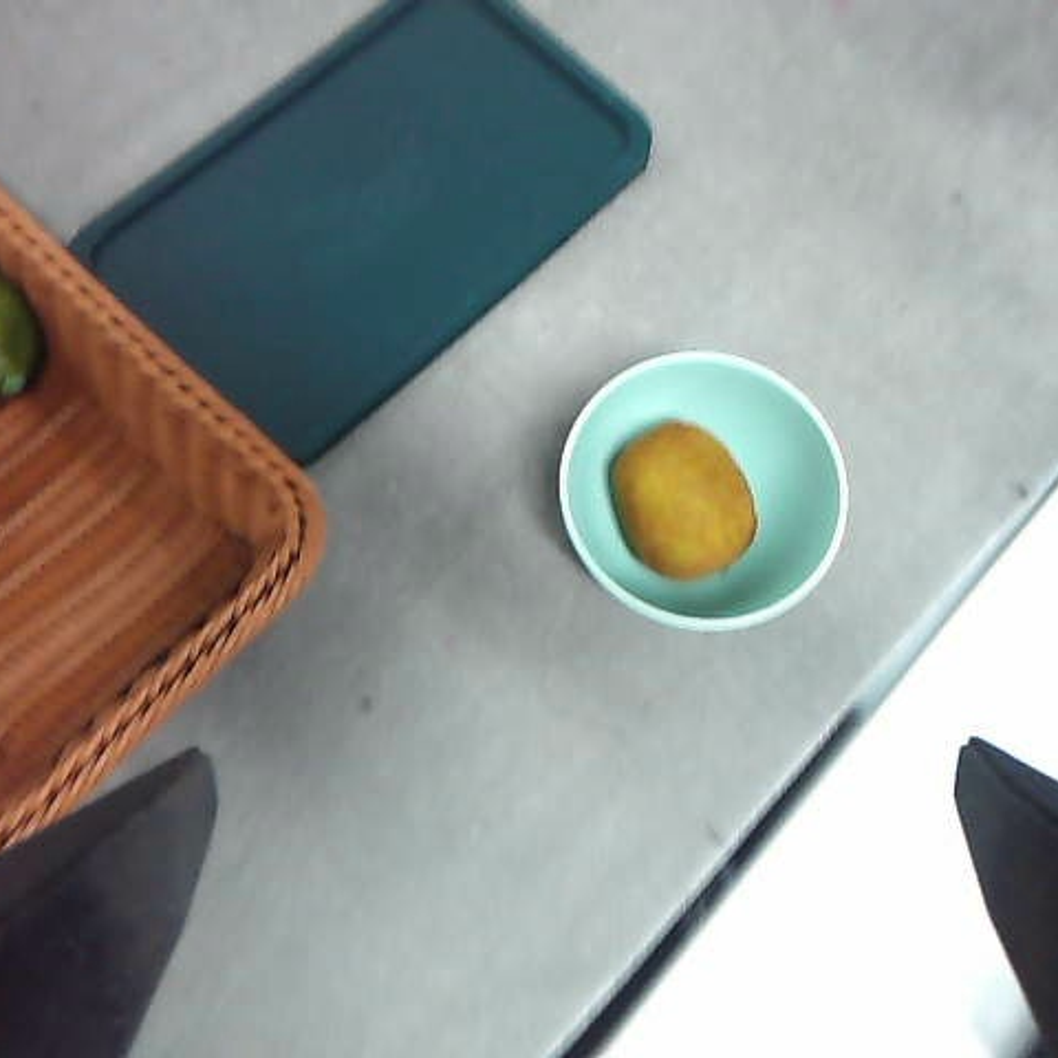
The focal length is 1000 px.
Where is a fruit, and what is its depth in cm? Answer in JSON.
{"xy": [679, 499], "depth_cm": 42.2}
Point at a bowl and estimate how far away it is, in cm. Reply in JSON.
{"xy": [805, 455], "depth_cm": 43.5}
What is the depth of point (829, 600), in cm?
45.9
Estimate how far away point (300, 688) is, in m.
0.432
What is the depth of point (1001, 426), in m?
0.489
